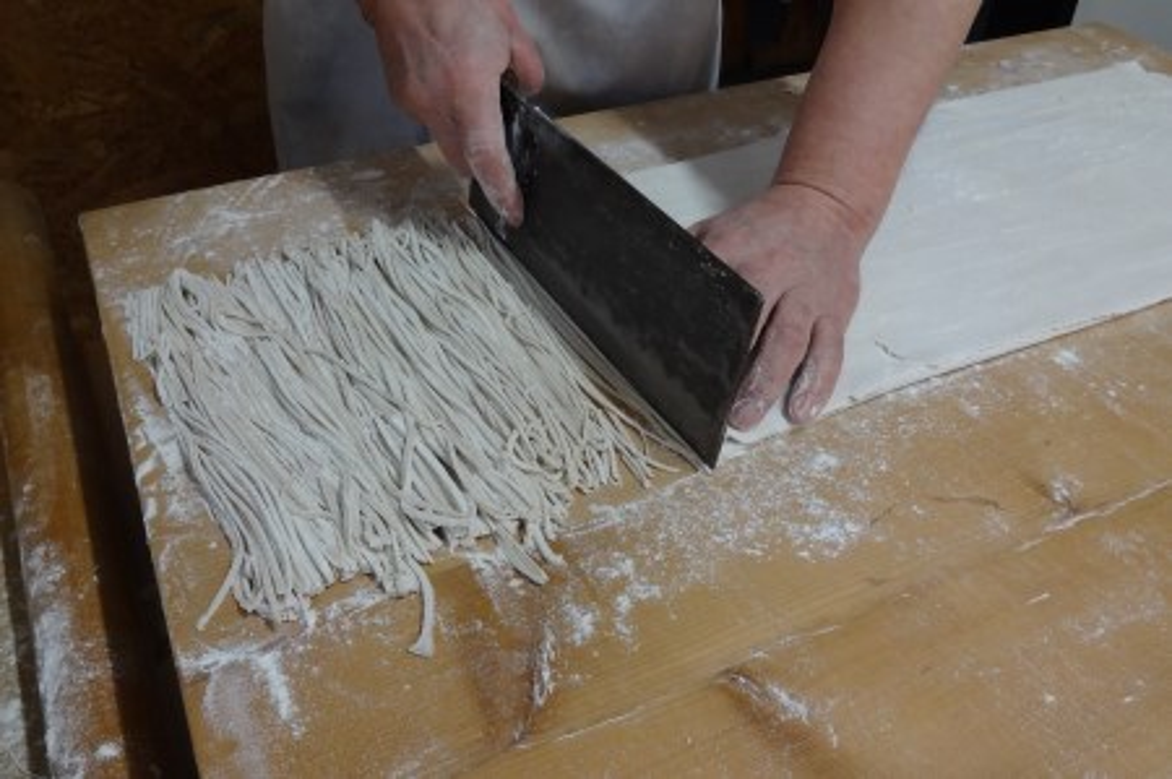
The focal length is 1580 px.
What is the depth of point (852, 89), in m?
1.201
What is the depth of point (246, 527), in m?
0.953
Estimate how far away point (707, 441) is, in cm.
101.6
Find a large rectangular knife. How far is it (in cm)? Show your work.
Location: (628, 280)
Edge pixels: (501, 92), (730, 410)
Apparent size = sqrt((730 - 501)**2 + (410 - 92)**2) = 392 px
Physical size ~ 26.0 cm
Depth = focal length * physical size / apparent size = 1580 * 26.0 / 392 = 104.8 cm
